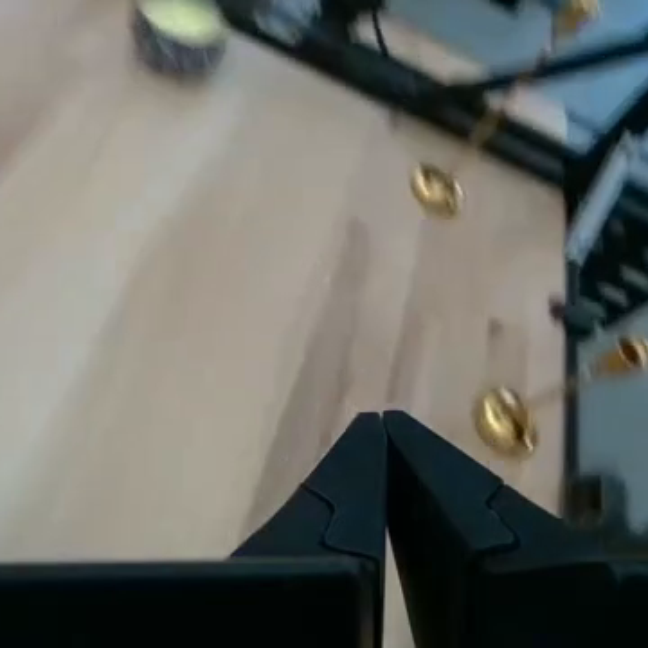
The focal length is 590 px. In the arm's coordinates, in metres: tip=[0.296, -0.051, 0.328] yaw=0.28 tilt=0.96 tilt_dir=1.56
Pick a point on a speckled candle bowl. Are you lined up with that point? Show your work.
Speckled candle bowl: at (195, 36)
Going straight down, the gripper lands at: (184, 578)
Error right in the picture ≈ -0.041 m
Error up in the picture ≈ 0.323 m
Picture right, in the arm's axes = (cos(yaw), sin(yaw)) = (cos(0.28), sin(0.28)) = (0.961, 0.276)
Picture up, in the arm's axes = (-sin(yaw), cos(yaw)) = (-0.276, 0.961)
Move = error right × picture right + error up × picture up = -0.041 × (0.961, 0.276) + 0.323 × (-0.276, 0.961) = (-0.129, 0.299) m
Target = tip + move = (0.296, -0.051) + (-0.129, 0.299) = (0.167, 0.248) m
Distance to move = √((-0.129)² + 0.299²) = 0.326 m
Lined up (within 0.02 m)? 0.326 ≥ 0.02, so no
